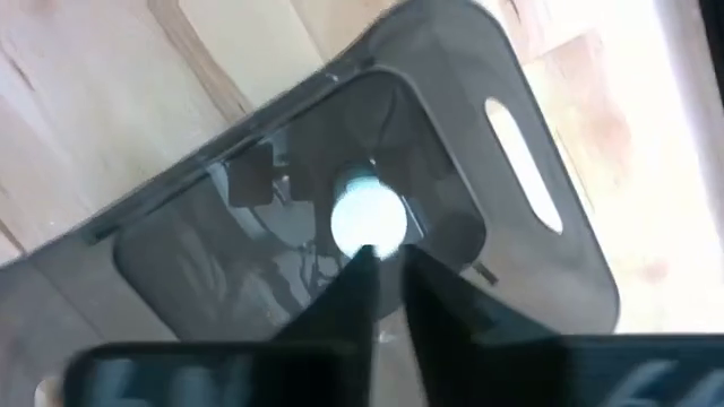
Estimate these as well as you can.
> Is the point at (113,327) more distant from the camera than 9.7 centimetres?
yes
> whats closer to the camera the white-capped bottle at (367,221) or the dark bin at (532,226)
the white-capped bottle
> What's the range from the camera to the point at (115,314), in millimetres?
around 194 millimetres
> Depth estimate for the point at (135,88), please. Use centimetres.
around 17.0 centimetres
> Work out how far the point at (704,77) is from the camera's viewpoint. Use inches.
around 7.8 inches
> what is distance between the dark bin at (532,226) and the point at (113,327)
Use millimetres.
around 235 millimetres
